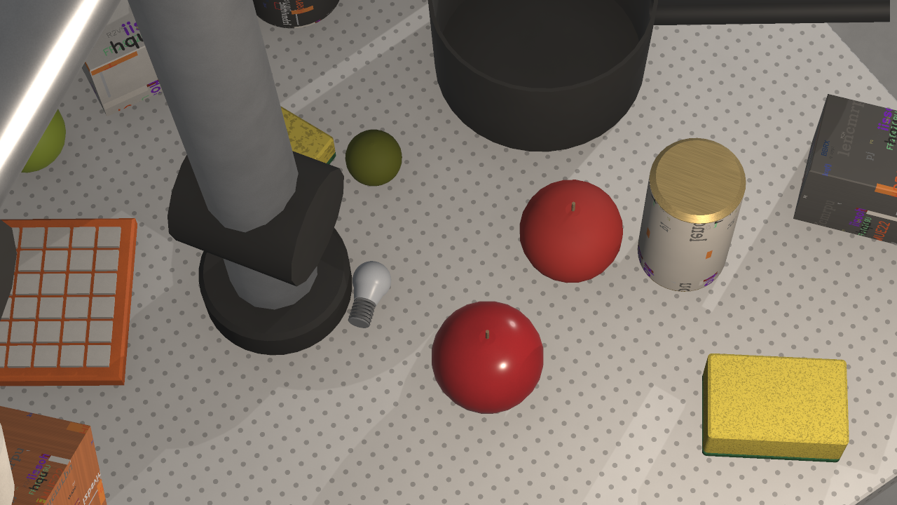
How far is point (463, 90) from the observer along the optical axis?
4.471ft

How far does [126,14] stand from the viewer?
54.38 inches

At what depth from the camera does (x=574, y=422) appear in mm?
1308

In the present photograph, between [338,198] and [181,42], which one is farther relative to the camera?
[338,198]

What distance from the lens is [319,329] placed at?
4.320 feet

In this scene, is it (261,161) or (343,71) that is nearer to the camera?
(261,161)

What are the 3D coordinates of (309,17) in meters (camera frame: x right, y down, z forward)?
(-0.109, -0.185, 1.437)

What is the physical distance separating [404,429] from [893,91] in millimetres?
1384

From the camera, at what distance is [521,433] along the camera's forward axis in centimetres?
130.5

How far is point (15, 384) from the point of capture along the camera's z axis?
1.323 meters

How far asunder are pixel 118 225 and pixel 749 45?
1.669 ft

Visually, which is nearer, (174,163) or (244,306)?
(244,306)

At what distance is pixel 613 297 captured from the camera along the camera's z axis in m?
1.349

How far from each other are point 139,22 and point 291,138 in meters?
0.414

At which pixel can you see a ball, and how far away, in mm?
(373,158), 1357 mm

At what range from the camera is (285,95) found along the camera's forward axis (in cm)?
142.8

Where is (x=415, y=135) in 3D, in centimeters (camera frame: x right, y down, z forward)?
(-2.5, -9.0, 141.0)

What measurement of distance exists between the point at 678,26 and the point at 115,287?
484 millimetres

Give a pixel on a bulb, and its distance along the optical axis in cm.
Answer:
[368, 292], 132.8 cm
